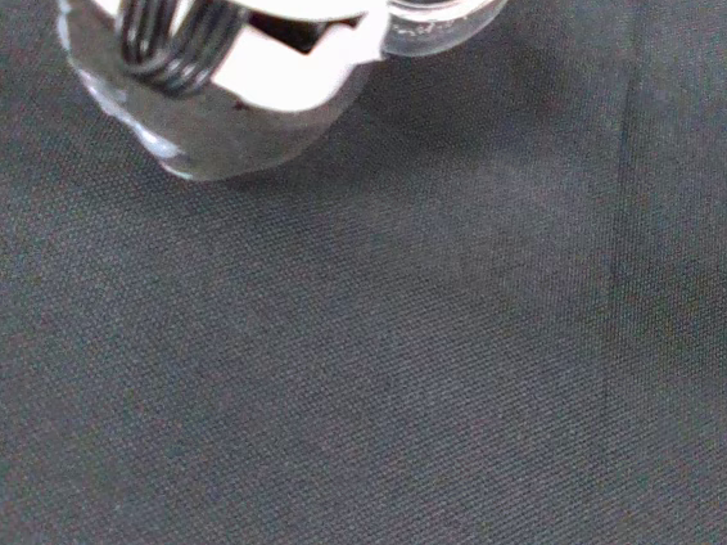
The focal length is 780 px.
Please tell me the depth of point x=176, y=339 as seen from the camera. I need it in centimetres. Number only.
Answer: 12.1
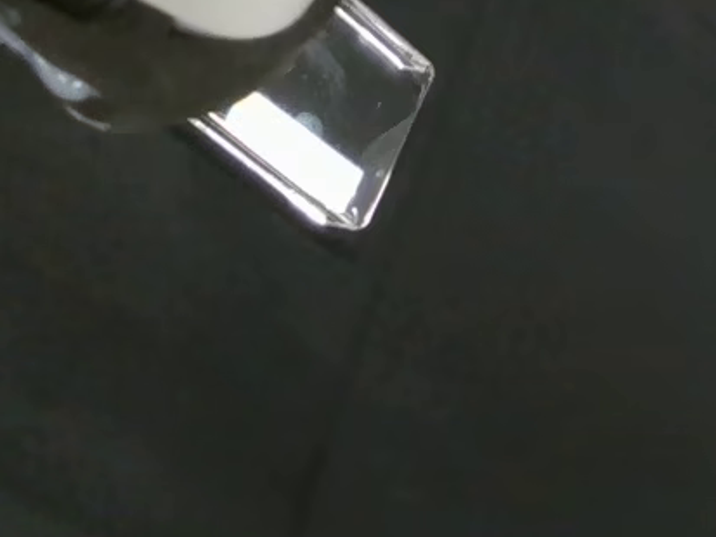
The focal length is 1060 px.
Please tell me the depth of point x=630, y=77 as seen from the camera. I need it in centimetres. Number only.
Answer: 54.0
